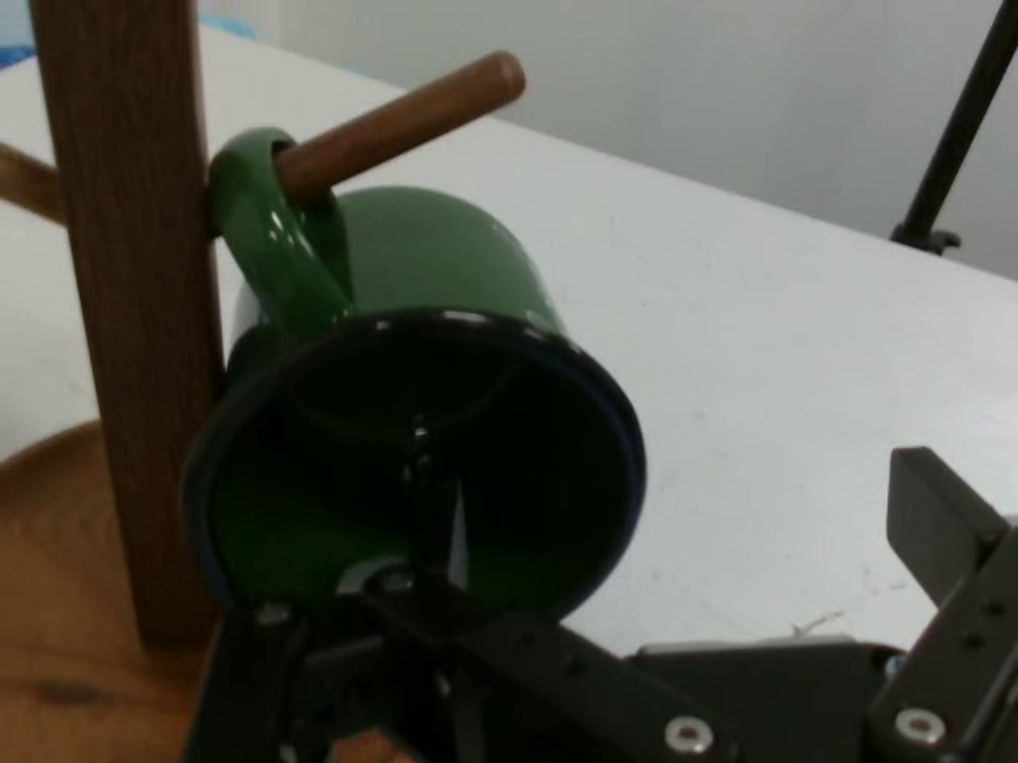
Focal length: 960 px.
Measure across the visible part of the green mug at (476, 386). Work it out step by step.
True span ≈ 7.9 cm
Opposite edges: (230, 365), (628, 399)
Span in pixels = √((628 - 230)² + (399 - 365)²) = 399 px
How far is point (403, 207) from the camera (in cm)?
21.6
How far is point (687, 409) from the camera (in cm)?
38.3
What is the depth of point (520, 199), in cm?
48.8
